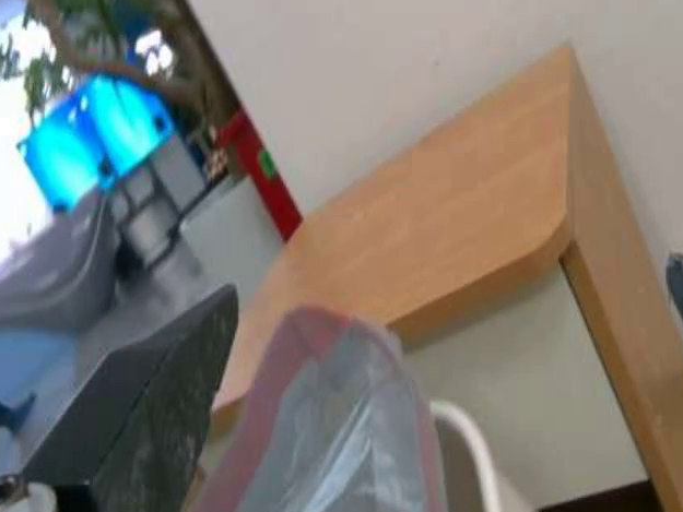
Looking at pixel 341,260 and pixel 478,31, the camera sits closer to pixel 341,260.
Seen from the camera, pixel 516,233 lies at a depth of 0.343 m.
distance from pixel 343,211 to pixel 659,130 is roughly 0.396 m
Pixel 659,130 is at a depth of 0.604 m.
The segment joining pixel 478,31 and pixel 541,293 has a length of 0.378 m.
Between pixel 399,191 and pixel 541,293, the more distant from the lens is pixel 399,191.
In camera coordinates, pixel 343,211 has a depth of 0.668 m.
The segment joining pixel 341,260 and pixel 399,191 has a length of 0.092 m.
